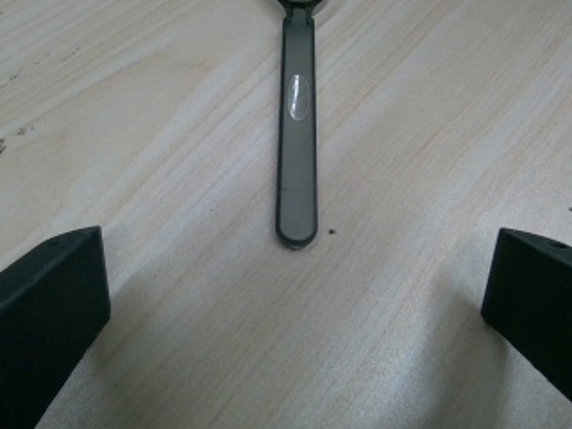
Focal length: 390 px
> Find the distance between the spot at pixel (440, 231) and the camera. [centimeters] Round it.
Approx. 11 centimeters
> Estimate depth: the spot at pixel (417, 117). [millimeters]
Approx. 129 millimeters
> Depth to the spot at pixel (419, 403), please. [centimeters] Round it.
Approx. 9 centimeters
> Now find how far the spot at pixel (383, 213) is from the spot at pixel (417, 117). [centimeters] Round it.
Approx. 4 centimeters
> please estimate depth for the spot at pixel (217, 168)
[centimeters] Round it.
Approx. 12 centimeters
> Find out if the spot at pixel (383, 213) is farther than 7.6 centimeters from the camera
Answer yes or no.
Yes
